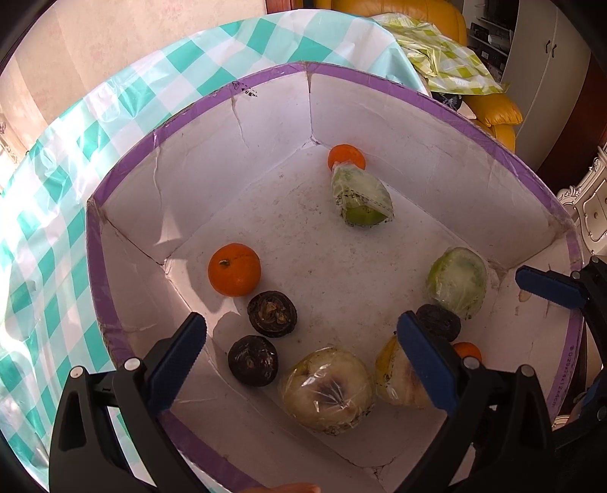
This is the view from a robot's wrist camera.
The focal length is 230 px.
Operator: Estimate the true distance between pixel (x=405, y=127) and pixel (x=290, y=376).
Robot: 22.2 cm
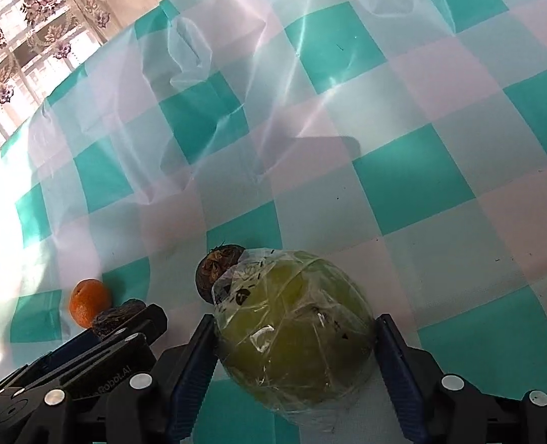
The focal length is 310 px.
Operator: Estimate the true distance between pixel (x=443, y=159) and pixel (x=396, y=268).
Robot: 7.2 cm
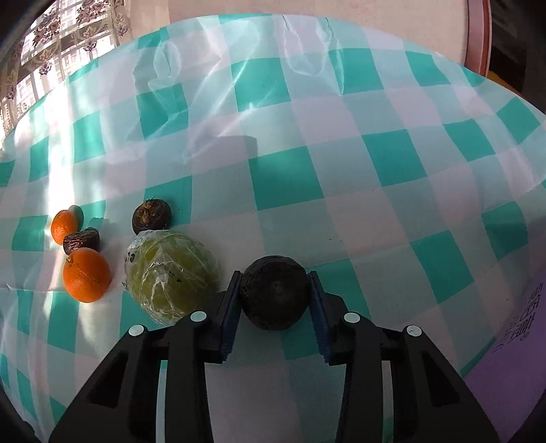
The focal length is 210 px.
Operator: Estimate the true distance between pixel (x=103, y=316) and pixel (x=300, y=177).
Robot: 20.0 cm
